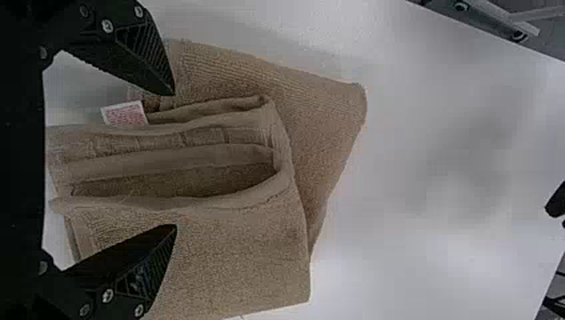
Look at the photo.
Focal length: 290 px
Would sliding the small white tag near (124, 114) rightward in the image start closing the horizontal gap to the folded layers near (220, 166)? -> Yes.
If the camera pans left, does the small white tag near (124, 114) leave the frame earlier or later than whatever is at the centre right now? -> Later.
